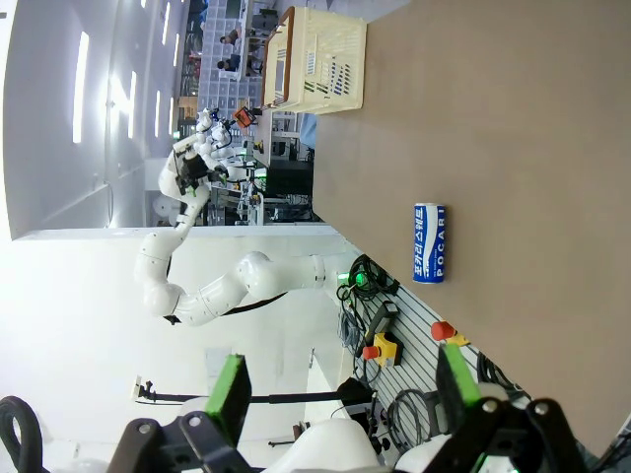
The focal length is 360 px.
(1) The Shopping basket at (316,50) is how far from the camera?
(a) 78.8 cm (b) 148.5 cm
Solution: (a) 78.8 cm
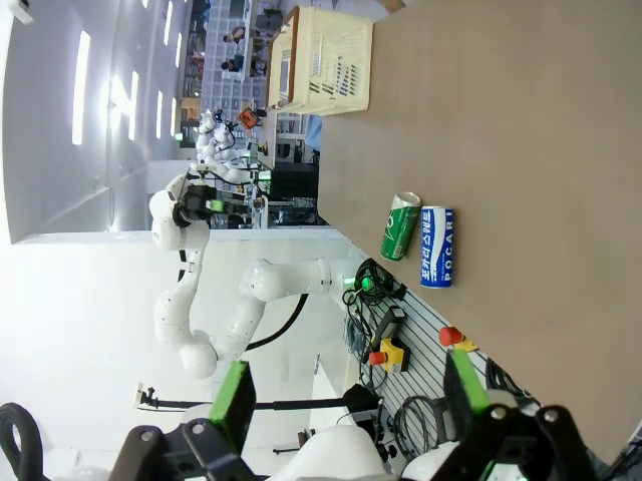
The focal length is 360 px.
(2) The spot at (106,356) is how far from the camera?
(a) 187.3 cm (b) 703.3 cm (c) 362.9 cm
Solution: (a) 187.3 cm
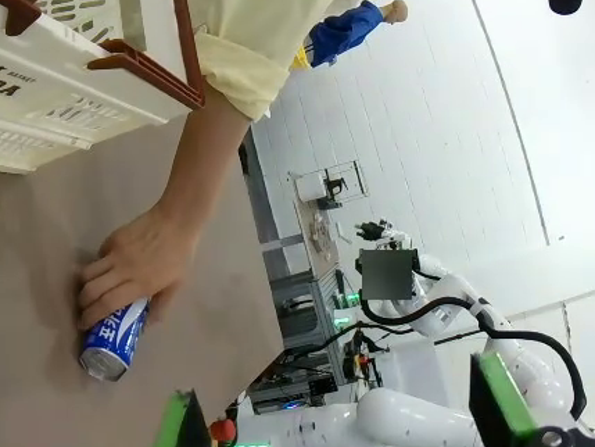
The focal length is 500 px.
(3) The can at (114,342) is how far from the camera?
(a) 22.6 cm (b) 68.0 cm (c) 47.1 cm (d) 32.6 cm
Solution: (c) 47.1 cm
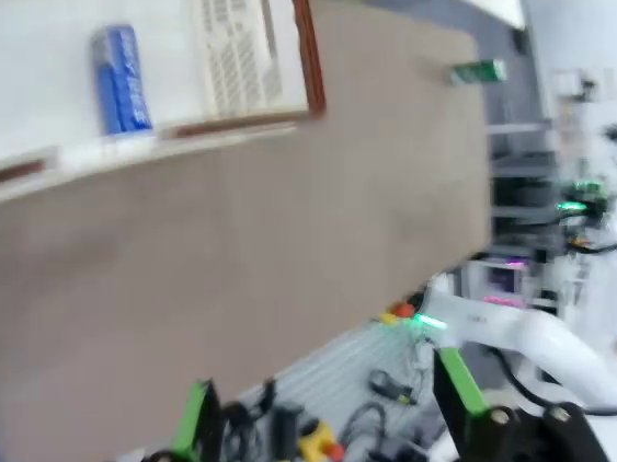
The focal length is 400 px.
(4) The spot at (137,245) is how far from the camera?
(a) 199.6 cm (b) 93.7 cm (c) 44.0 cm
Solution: (c) 44.0 cm
